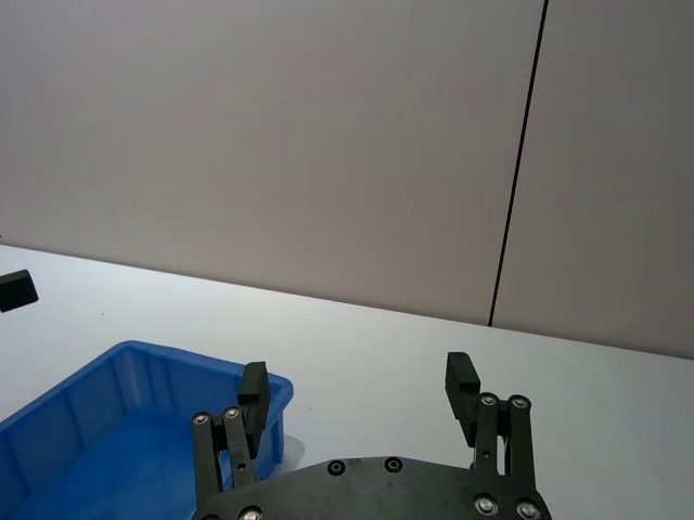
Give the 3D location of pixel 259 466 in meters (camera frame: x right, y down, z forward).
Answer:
(-0.066, 0.160, 0.330)

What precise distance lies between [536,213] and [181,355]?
41.3cm

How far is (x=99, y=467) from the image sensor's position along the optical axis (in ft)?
1.136

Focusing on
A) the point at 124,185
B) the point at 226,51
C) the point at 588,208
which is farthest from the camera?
the point at 124,185

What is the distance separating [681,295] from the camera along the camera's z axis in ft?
1.585

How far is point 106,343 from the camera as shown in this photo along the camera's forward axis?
51.6 cm

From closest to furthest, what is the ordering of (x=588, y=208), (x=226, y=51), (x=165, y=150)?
(x=588, y=208) → (x=226, y=51) → (x=165, y=150)

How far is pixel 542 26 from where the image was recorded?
434 mm

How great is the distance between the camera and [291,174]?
57.2 cm

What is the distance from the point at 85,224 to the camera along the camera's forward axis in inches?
27.89

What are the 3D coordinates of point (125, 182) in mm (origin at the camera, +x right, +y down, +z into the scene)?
(-336, -120, 651)

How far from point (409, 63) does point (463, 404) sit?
43.2 centimetres

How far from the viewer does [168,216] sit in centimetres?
65.4

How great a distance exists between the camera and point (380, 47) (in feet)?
1.586

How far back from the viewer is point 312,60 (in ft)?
1.675

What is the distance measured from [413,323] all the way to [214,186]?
1.115ft

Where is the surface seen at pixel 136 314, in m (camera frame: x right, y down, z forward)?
(-0.281, 0.073, 0.574)

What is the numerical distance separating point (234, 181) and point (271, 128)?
0.096m

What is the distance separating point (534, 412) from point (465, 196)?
9.88 inches

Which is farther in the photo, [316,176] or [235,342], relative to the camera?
[316,176]

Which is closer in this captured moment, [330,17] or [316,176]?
[330,17]

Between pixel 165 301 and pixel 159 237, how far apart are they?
122 millimetres
